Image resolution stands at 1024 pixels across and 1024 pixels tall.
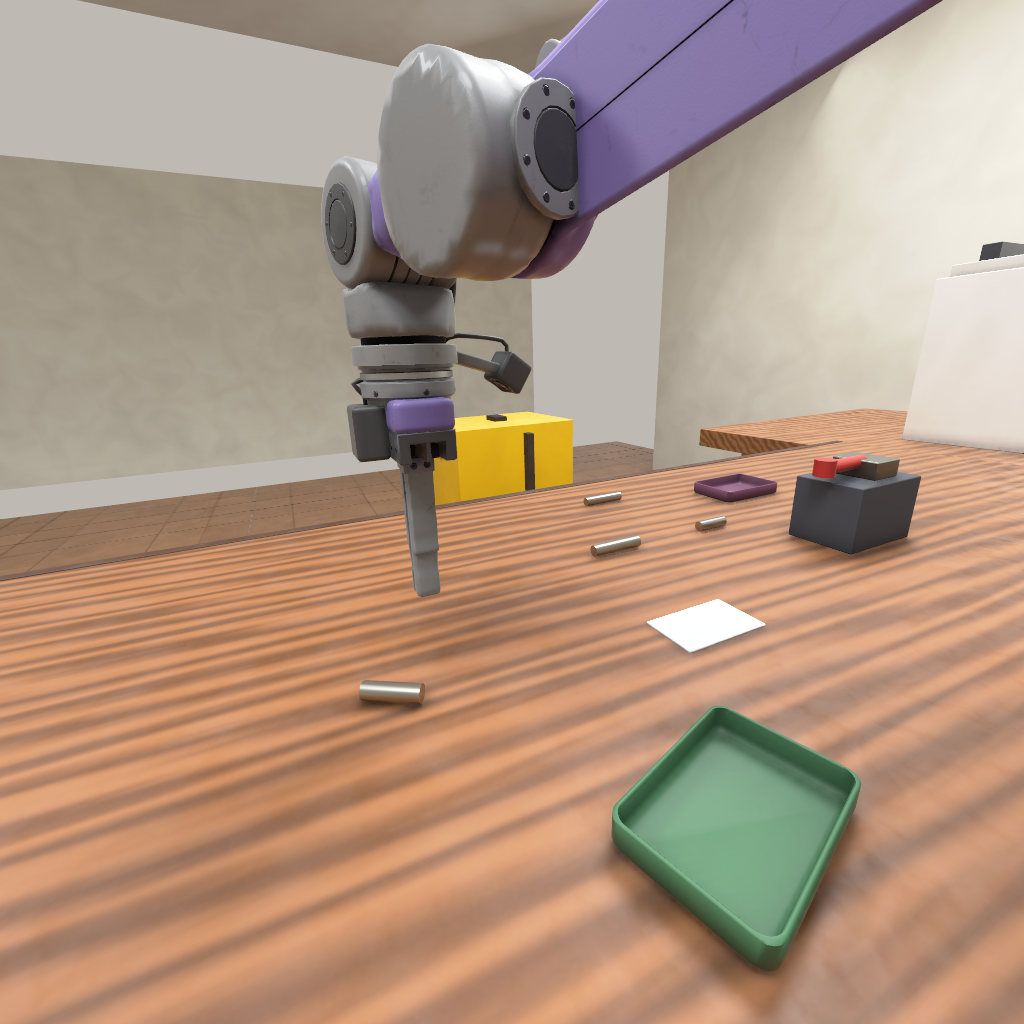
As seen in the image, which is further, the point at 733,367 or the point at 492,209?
the point at 733,367

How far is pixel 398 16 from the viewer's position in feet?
9.145

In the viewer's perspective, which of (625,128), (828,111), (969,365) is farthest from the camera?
(828,111)

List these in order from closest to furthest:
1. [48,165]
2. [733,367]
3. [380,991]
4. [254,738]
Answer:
[380,991], [254,738], [733,367], [48,165]

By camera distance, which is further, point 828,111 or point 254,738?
point 828,111

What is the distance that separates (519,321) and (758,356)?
4.235m

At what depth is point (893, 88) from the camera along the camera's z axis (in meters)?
2.493

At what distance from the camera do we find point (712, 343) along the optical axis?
3784 millimetres

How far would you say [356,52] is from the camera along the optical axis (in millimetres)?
3094

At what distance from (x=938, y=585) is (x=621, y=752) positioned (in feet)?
1.531

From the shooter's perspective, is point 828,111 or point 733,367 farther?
point 733,367

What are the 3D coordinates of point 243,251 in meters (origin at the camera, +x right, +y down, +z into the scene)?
(-3.036, -2.945, 5.366)

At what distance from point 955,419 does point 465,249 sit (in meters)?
1.589

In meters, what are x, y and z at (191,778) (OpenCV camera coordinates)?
(-0.217, 0.181, 0.322)

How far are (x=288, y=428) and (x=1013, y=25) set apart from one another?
6.494m

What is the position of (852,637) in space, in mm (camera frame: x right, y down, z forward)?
(322, 119, 449)

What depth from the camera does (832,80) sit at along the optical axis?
107.81 inches

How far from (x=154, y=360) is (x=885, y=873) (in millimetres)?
6806

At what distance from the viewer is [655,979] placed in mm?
209

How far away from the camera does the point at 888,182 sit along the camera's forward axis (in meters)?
2.578

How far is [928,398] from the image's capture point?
1.293 m

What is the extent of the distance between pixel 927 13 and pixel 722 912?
12.758 ft

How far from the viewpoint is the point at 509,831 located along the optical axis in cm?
27.7
